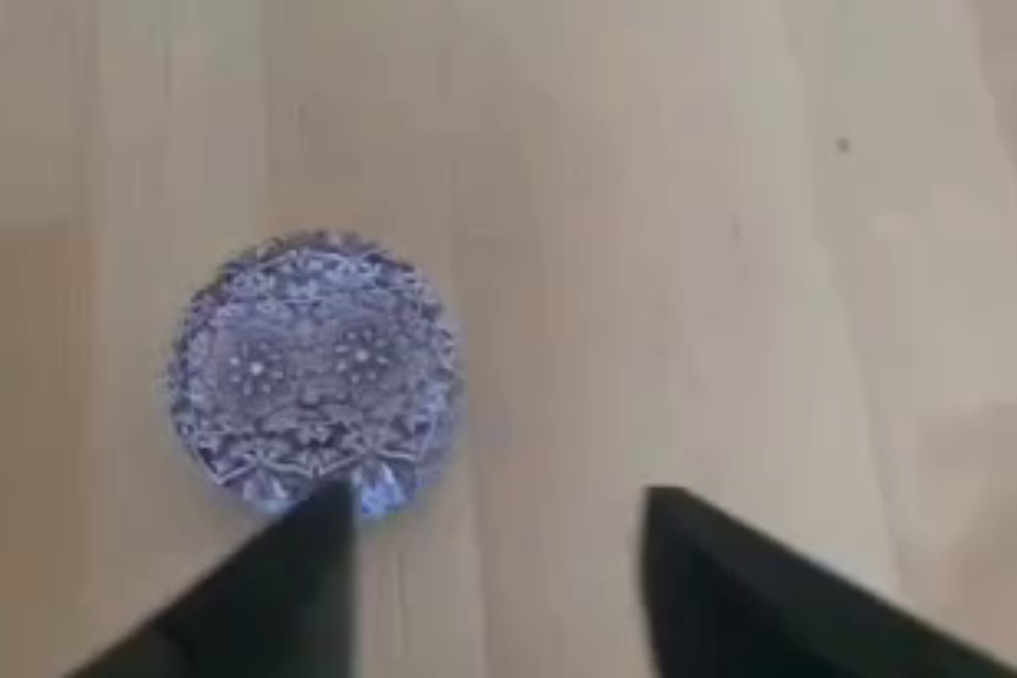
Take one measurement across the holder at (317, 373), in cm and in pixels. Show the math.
True size: about 6.3 cm
Opposite edges: (170, 364), (462, 382)
Size in pixels = sqrt((462 - 170)^2 + (382 - 364)^2) = 293 px
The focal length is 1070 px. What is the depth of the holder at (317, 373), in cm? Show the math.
Depth = focal length * true size / size in pixels = 1070 * 6.3 / 293 = 23.0 cm
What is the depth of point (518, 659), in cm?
24.4
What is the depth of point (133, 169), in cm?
29.0
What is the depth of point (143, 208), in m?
0.286
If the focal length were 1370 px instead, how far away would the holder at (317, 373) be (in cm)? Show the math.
Depth = focal length * true size / size in pixels = 1370 * 6.3 / 293 = 29.5 cm
